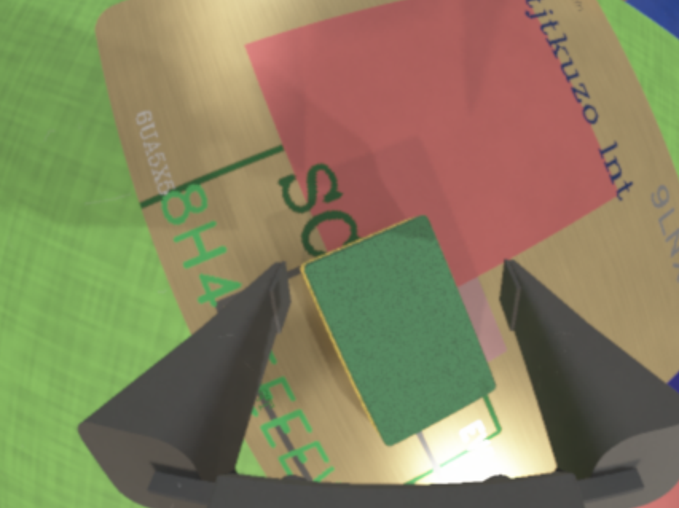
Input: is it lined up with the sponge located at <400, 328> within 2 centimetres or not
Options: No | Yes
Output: No
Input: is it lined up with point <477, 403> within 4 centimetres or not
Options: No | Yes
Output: No
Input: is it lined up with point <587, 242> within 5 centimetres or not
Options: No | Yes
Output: No
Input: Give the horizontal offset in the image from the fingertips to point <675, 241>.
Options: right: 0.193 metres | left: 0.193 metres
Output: right: 0.193 metres
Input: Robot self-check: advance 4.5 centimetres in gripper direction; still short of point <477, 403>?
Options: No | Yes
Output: No
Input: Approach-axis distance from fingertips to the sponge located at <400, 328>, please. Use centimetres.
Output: 1.1 centimetres
